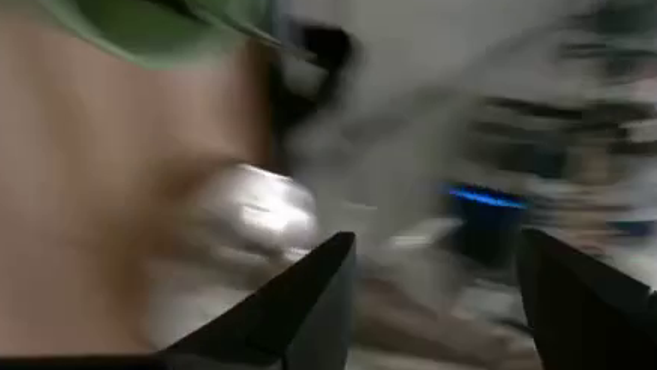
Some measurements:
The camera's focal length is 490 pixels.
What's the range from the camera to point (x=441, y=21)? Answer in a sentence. It's roughly 2493 mm from the lens.
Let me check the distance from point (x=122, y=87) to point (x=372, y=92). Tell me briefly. Roughly 1881 mm in a straight line.
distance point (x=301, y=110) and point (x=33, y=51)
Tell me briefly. 167 mm or so.
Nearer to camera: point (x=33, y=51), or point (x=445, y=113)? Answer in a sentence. I'd say point (x=33, y=51).
